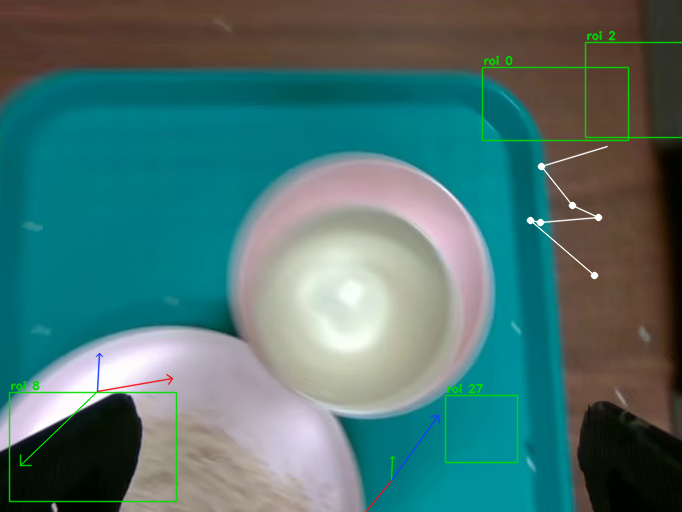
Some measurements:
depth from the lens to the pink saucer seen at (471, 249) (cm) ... 21.9
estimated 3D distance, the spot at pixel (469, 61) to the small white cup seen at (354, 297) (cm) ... 16.5
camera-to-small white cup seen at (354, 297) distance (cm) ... 24.6
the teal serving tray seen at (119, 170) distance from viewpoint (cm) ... 26.2
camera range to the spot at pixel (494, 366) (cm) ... 26.1
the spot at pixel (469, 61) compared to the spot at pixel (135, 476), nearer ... spot at pixel (135, 476)
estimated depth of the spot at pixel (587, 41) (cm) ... 29.0
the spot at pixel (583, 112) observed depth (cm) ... 28.4
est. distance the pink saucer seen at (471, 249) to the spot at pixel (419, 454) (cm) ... 12.0
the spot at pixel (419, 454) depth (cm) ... 25.4
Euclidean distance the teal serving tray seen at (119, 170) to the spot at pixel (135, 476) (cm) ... 16.2
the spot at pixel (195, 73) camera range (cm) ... 26.0
